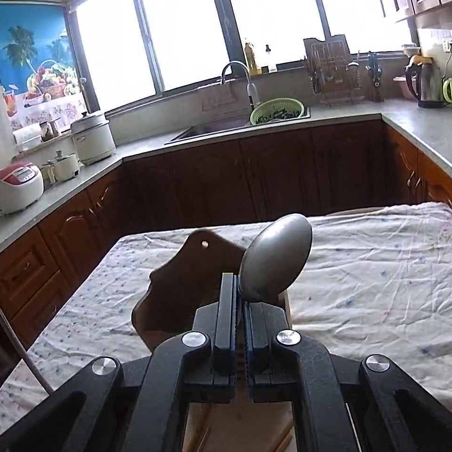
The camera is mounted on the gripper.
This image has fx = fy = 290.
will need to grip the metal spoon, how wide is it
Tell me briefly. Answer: Around 2.1 cm across.
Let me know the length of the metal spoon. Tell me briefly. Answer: Roughly 3.7 cm at its longest.
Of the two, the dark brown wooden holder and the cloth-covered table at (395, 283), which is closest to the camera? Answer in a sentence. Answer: I'd say the dark brown wooden holder.
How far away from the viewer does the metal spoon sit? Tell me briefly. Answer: 10.0 cm.
